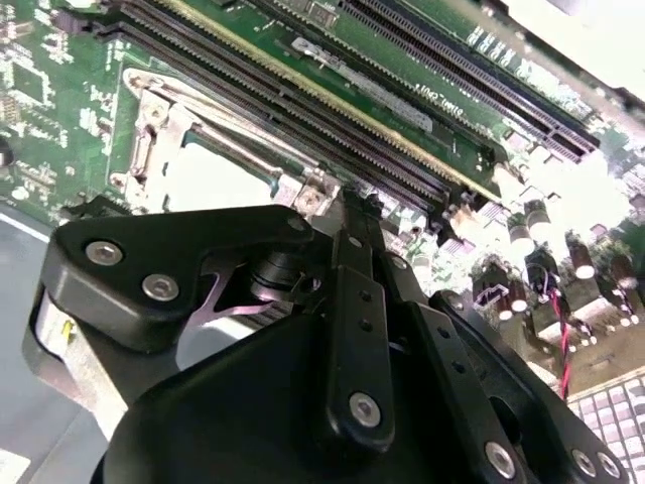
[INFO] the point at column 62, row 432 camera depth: 17.5 centimetres
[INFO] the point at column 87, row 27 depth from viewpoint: 13.0 centimetres
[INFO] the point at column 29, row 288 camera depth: 20.4 centimetres
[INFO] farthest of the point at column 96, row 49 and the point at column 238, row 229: the point at column 96, row 49
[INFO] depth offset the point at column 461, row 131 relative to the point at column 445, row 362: 5.0 centimetres
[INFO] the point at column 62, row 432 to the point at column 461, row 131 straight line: 20.5 centimetres
